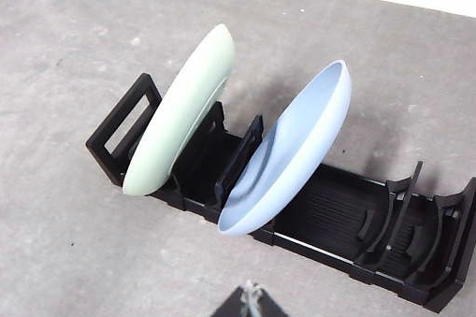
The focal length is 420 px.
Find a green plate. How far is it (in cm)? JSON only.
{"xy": [181, 108], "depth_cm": 33.4}
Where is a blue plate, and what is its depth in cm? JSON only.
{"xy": [293, 160], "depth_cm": 31.1}
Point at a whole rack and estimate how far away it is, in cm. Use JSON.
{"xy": [339, 217], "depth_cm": 46.2}
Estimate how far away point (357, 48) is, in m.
0.591
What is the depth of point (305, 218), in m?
0.466
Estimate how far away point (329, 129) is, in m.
0.314
